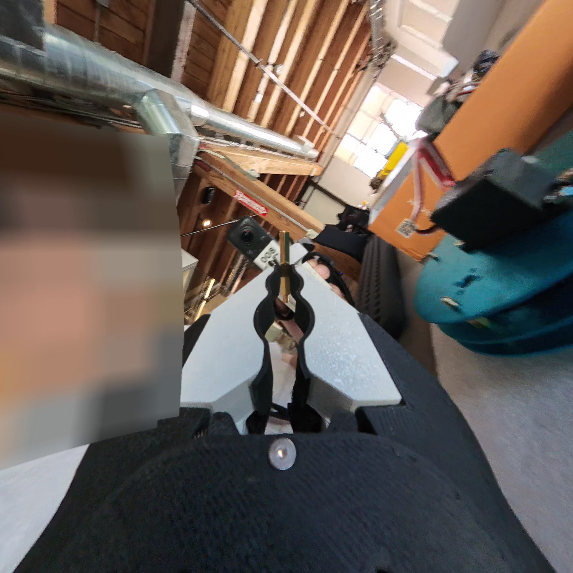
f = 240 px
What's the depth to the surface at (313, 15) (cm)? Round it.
Maybe 430 cm.
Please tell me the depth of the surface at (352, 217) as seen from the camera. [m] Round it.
Depth: 3.33 m.
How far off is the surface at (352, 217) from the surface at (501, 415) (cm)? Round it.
Approximately 347 cm.
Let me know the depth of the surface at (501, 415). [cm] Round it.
11 cm.
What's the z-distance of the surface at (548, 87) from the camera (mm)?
That's 232 mm.
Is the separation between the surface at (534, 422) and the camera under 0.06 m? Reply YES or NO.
NO
